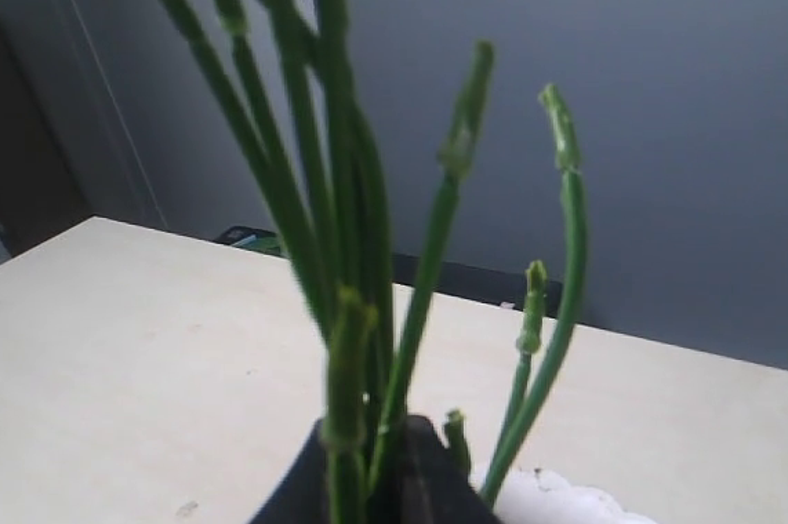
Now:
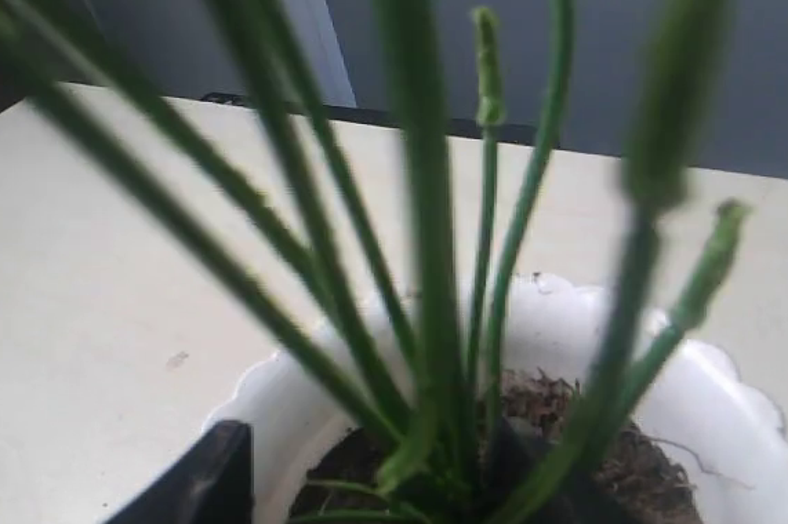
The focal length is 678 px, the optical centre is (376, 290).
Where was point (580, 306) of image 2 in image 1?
[576, 506]
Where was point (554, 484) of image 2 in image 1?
on the gripper
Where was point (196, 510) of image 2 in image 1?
on the gripper
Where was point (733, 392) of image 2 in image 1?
out of view
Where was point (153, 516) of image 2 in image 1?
on the gripper
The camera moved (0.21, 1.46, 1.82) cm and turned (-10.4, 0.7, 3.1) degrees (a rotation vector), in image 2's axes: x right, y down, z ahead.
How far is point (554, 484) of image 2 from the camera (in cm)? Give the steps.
Match in image 1: it moves with the camera, so can't triangulate
Depth ≈ 9.4 cm
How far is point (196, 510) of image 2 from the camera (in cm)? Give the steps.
Match in image 1: it moves with the camera, so can't triangulate
Depth ≈ 8.7 cm
